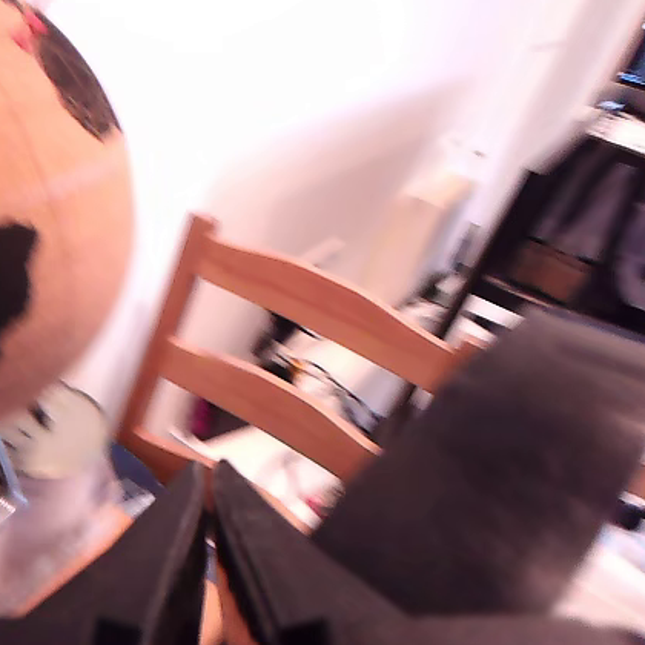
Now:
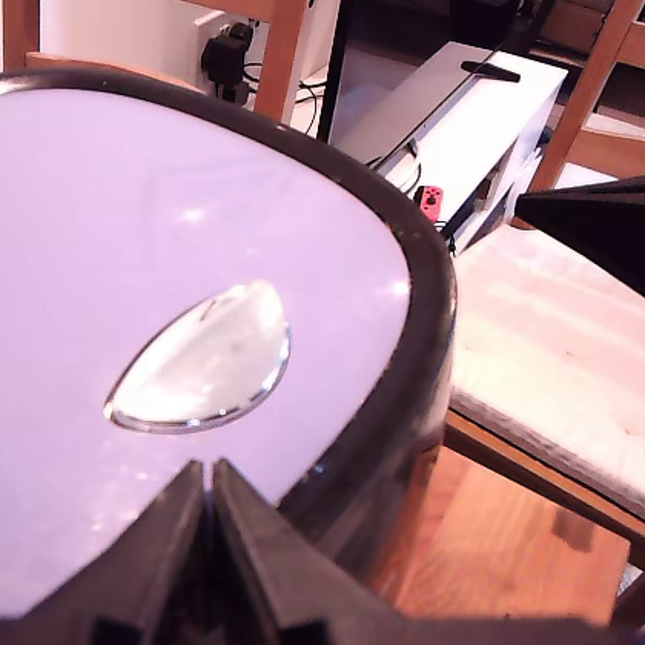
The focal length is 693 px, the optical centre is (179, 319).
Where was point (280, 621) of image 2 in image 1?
on the gripper
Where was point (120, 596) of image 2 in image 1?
on the gripper
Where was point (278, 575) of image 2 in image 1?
on the gripper
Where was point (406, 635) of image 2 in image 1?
on the gripper
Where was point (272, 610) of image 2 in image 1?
on the gripper
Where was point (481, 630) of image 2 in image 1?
on the gripper
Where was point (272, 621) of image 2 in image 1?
on the gripper
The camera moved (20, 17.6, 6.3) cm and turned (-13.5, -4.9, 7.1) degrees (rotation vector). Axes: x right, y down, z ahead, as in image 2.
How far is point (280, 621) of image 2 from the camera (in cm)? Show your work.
Match in image 1: it moves with the camera, so can't triangulate
Depth by eye: about 7.7 cm
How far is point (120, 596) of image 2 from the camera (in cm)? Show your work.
Match in image 1: it moves with the camera, so can't triangulate
Depth by eye: about 8.4 cm
